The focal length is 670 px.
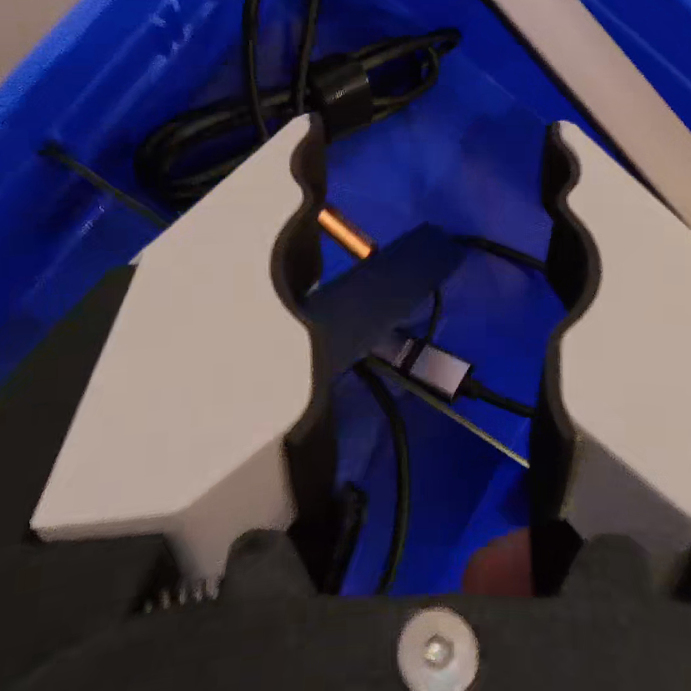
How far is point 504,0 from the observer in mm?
173

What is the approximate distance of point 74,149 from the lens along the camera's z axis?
18.8 centimetres

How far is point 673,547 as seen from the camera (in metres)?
0.066

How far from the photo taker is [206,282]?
0.093m

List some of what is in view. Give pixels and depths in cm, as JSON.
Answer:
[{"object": "small copper-coloured cylinder", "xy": [346, 234], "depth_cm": 21.8}]

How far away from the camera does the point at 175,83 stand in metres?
0.215

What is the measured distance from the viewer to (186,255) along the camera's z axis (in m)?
0.097

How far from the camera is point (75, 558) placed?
0.069 metres

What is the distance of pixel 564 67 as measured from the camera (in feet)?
0.578
